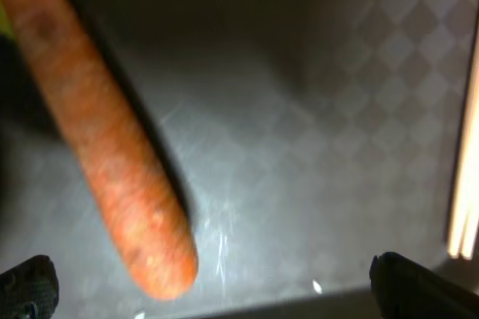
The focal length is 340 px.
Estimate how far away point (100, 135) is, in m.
0.11
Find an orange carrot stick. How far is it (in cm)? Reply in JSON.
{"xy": [146, 224], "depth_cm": 11.4}
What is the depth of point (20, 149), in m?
0.13
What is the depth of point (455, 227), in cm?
16.2
